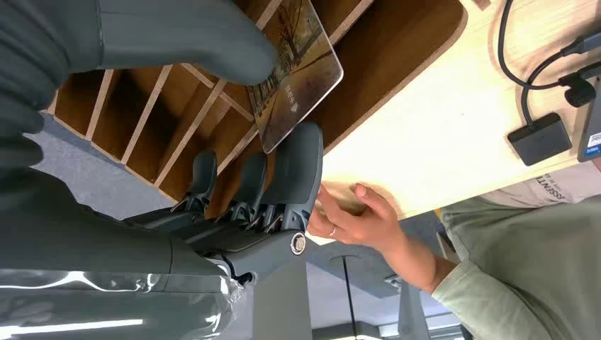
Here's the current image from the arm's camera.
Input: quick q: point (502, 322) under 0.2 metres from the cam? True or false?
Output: false
